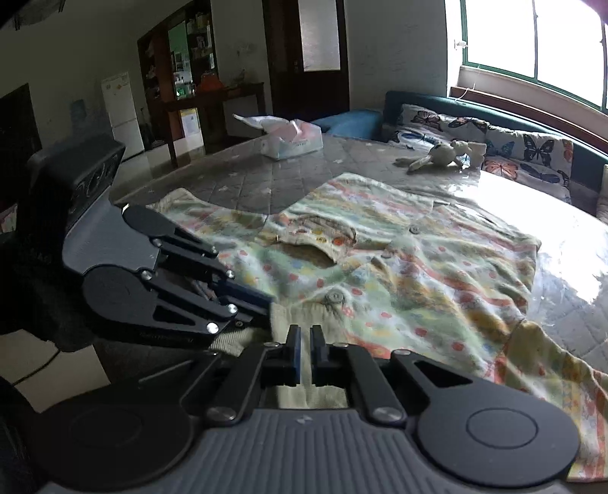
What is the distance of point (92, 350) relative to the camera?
8.67 inches

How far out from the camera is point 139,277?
155 mm

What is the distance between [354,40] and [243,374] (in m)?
2.33

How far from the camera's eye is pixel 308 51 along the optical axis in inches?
85.80

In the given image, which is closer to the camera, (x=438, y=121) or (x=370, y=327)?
(x=370, y=327)

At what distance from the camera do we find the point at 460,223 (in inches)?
13.65

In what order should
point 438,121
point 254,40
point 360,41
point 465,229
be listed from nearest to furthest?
point 465,229 < point 438,121 < point 360,41 < point 254,40

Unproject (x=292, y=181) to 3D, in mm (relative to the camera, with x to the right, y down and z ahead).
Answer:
(-20, -140, 477)

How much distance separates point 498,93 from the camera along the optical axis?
154.2 centimetres

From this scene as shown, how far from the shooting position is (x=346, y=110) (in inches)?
81.27

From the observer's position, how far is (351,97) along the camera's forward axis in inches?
75.63

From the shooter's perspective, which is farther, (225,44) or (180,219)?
(225,44)

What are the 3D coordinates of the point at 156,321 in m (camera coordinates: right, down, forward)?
(-0.087, 0.035, 0.148)

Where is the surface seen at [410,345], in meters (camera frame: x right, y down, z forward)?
(0.083, 0.065, 0.204)

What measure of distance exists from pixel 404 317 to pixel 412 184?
301 mm

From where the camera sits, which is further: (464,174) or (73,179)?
(464,174)

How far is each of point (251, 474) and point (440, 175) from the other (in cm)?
56.1

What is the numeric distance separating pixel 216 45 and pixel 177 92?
5.450ft

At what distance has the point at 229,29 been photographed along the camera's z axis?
7.002ft

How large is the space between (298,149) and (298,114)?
227.4 centimetres

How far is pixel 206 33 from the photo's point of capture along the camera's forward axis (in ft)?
8.08

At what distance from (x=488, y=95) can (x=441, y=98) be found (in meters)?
0.41

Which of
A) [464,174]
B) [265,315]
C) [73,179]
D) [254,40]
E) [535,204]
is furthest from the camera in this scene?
[254,40]
